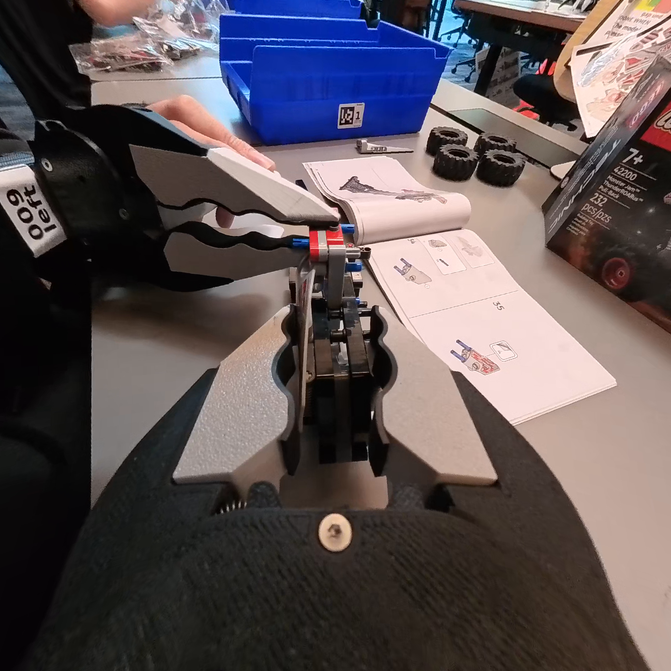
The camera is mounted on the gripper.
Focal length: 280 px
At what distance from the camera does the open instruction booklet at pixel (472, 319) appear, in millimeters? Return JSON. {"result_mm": 233}
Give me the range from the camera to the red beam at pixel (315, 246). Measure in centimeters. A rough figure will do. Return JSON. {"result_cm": 13}
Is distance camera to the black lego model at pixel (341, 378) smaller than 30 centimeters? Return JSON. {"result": true}
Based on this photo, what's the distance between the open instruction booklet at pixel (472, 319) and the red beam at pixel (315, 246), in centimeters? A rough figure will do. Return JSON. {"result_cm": 16}
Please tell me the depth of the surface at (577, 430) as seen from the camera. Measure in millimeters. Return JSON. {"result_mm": 183}
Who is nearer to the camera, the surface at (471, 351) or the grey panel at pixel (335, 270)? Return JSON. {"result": "grey panel at pixel (335, 270)"}
